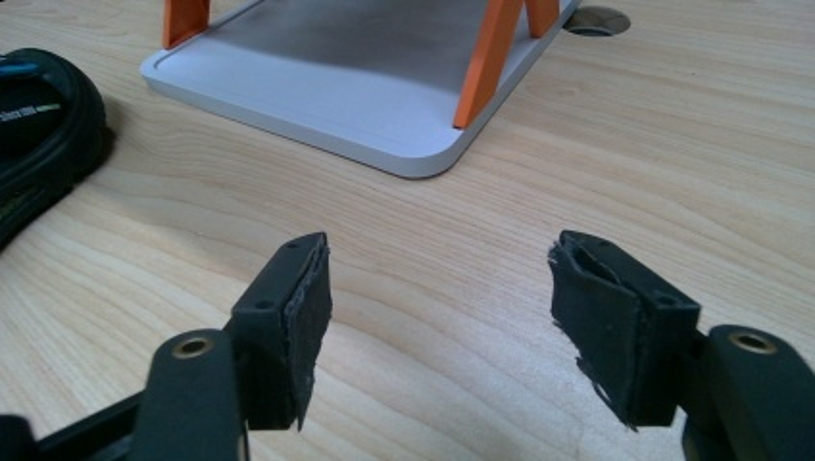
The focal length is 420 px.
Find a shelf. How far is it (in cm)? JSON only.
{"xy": [366, 87], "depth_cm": 24.3}
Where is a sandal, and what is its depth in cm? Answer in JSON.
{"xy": [45, 135], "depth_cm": 21.1}
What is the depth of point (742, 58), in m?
0.252
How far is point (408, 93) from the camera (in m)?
0.234
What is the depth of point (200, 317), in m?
0.166
